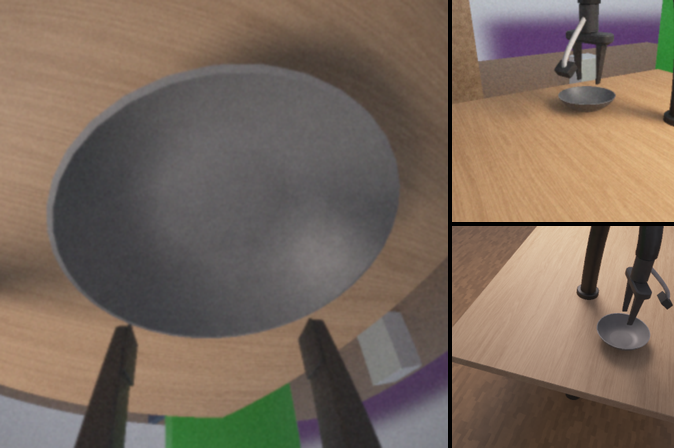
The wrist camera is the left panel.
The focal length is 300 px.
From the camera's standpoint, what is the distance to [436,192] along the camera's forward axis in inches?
7.83

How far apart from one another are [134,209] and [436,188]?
22.0 cm

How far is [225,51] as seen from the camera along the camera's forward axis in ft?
0.400

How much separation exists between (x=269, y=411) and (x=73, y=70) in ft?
6.818

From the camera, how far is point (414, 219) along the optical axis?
0.216 meters

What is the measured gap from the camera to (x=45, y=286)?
0.722 ft

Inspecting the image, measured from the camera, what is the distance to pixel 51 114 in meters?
0.128

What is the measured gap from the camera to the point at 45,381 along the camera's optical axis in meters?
0.393

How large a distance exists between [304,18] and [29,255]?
0.233 metres

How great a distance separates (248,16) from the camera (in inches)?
4.39

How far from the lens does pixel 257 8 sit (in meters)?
0.110

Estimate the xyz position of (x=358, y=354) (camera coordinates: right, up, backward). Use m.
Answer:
(1.224, -1.160, -2.377)

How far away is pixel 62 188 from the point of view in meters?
0.114

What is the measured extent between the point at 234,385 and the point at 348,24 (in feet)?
1.531

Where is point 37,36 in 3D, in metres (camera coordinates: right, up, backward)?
(-0.083, 0.086, -0.101)

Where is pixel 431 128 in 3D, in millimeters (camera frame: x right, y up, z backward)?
(137, 60, -160)
